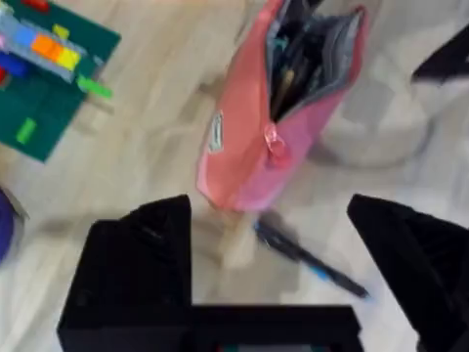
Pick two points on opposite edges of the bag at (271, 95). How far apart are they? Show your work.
True span ~ 9.9 cm
Edge pixels: (229, 70), (323, 127)
Apparent span = sqrt((323 - 229)**2 + (127 - 70)**2) = 110 px
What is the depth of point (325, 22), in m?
0.365
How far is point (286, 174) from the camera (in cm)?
32.6
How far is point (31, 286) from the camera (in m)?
0.329
